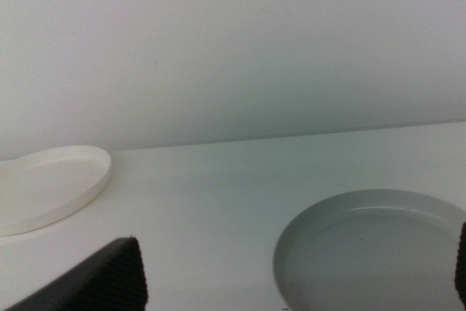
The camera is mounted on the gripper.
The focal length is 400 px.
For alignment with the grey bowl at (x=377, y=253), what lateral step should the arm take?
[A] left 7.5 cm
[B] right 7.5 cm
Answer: B
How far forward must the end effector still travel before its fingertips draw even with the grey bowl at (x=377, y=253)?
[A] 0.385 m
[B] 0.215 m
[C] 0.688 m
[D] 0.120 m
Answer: B
